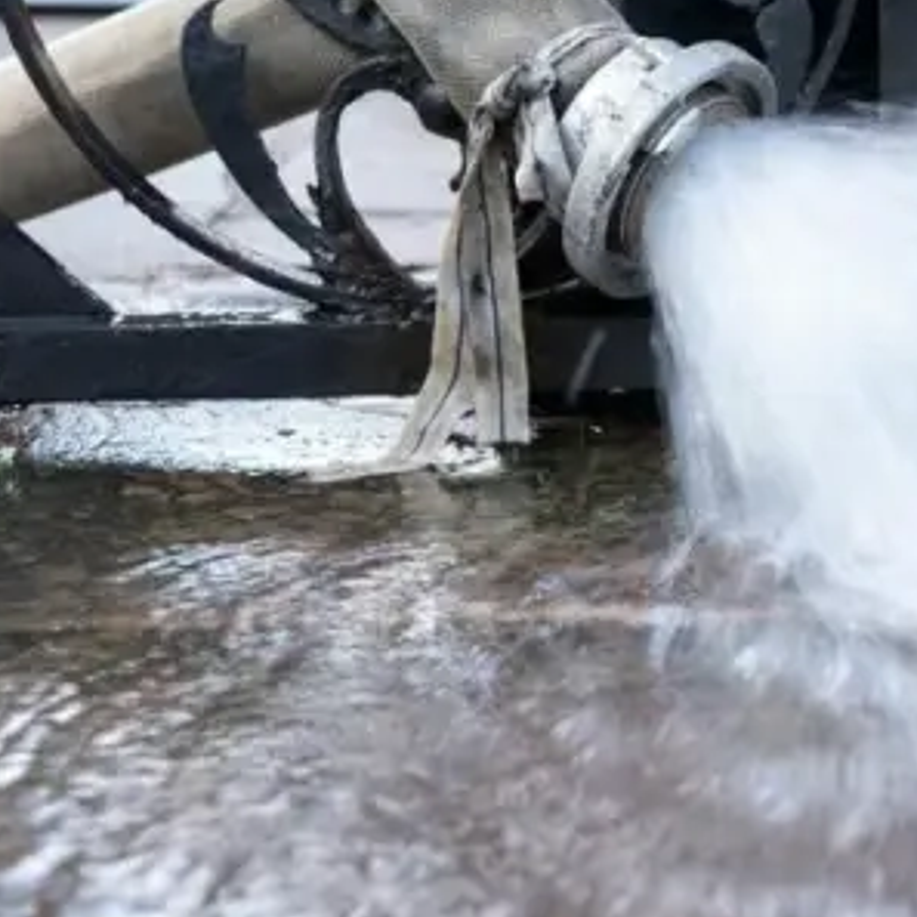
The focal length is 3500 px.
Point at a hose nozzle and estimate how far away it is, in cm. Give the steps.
Pixel: (637, 146)
Edge pixels: (563, 251), (714, 41)
Size in the image = √((714 - 563)² + (251 - 41)²) = 259 px
Actual size ≈ 9.5 cm
Distance from the camera = focal length · actual size / size in the image = 3500 · 9.5 / 259 = 128.4 cm
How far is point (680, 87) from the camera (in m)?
1.276
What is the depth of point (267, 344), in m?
1.378
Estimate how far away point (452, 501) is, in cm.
131.5
